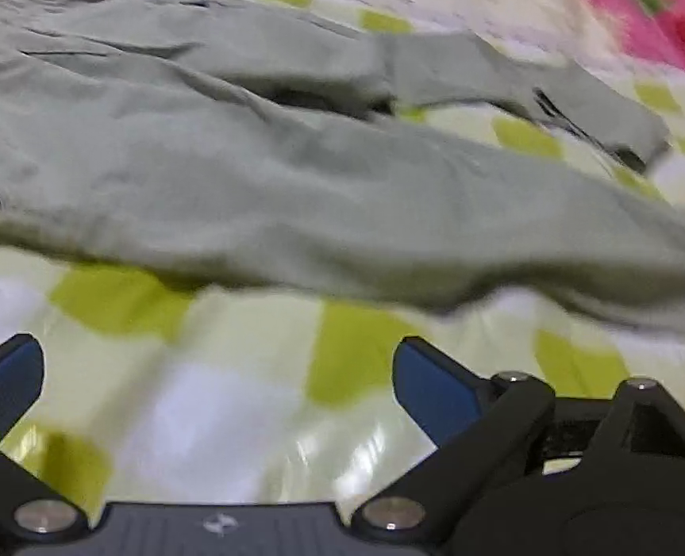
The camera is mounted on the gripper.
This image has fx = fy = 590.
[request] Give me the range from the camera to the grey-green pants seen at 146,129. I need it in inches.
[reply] Approx. 10.9 in.
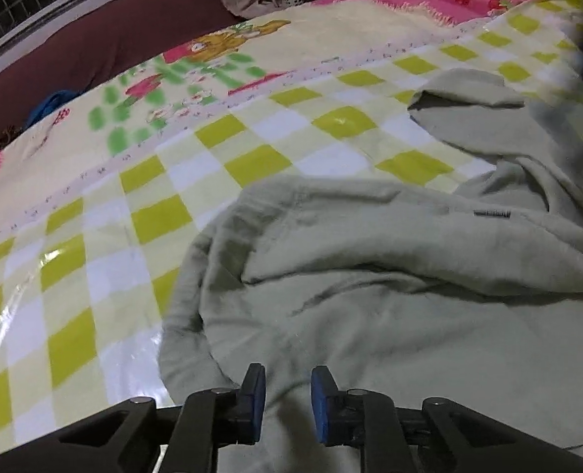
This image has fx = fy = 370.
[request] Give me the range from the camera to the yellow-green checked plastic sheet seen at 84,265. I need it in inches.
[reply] Approx. 11.8 in.
